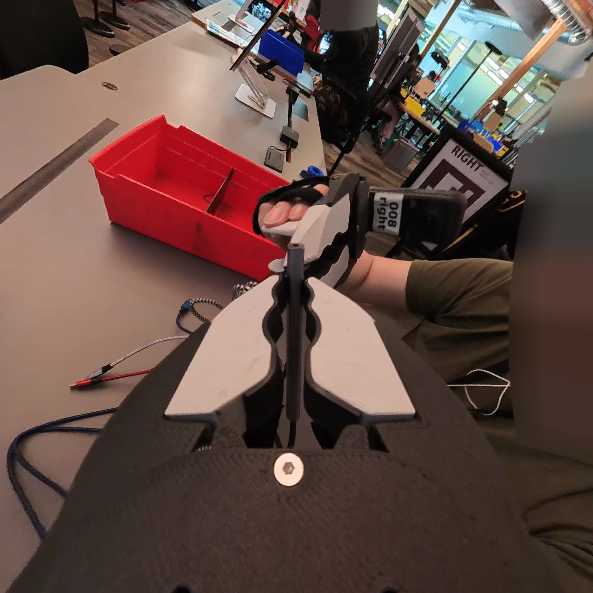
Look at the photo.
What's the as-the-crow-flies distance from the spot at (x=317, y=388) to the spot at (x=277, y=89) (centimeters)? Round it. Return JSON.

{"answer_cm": 171}

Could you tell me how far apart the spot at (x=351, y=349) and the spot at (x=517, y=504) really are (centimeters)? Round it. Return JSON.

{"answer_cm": 37}

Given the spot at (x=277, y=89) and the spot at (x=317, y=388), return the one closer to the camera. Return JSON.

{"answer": "spot at (x=317, y=388)"}

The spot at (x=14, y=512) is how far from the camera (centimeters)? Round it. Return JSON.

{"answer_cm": 20}

